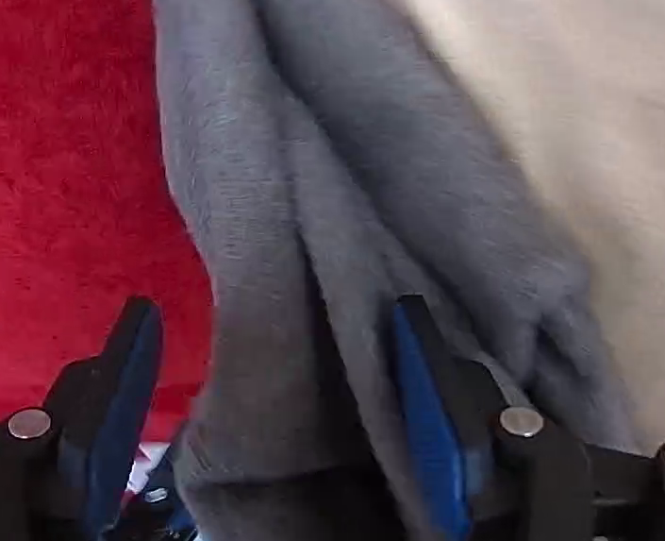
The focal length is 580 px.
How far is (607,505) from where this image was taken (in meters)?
0.072

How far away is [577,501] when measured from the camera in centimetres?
6.7

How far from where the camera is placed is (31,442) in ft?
0.241

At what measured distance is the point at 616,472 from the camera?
0.077m

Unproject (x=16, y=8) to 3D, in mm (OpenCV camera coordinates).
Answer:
(-146, -117, 219)

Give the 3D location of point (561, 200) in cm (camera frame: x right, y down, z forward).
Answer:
(6.1, -1.7, 14.6)

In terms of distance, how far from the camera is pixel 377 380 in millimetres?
116

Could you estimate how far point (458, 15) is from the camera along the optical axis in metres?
0.144

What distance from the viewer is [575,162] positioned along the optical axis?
5.33 inches

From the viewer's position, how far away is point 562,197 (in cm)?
14.5

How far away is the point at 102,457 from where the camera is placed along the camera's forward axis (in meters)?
0.078

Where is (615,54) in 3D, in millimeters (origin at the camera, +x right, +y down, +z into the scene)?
(63, -44, 110)
